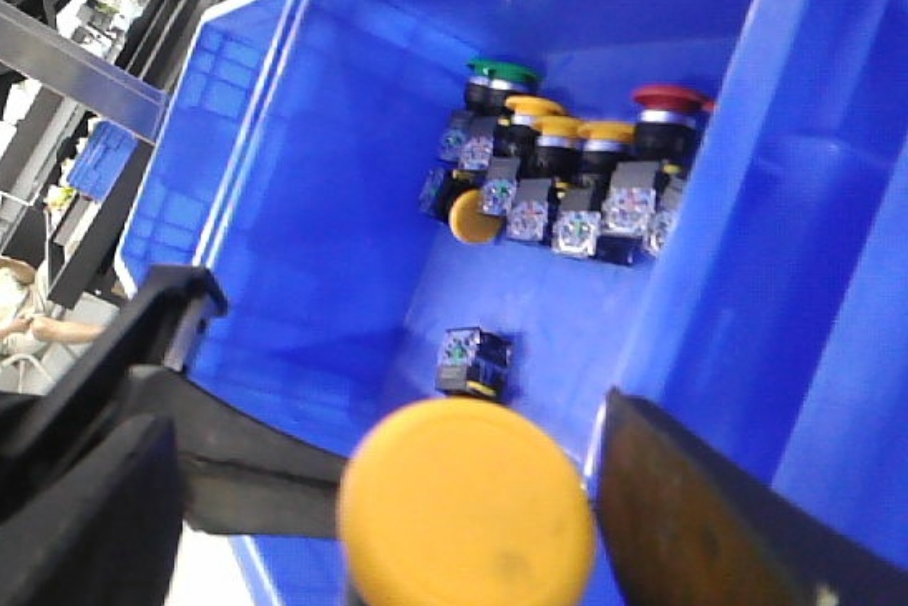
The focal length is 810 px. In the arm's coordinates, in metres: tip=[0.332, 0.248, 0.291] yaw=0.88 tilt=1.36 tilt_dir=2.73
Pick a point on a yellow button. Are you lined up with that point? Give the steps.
Yellow button: at (467, 527)
Spot straight below the gripper: (387, 466)
Offset right in the picture ≈ 0.009 m
Offset up in the picture ≈ -0.011 m
Picture right, in the arm's axes = (cos(yaw), sin(yaw)) = (cos(0.88), sin(0.88)) = (0.637, 0.771)
Picture up, in the arm's axes = (-sin(yaw), cos(yaw)) = (-0.771, 0.637)
Move = offset right · picture right + offset up · picture up = 0.009 · (0.637, 0.771) + (-0.011) · (-0.771, 0.637) = (0.014, 0.000) m
Goal = tip + move = (0.332, 0.248) + (0.014, 0.000) = (0.346, 0.248) m
Distance to move = √(0.014² + 0.000²) = 0.014 m
Lined up (within 0.02 m)? 0.014 < 0.02, so yes
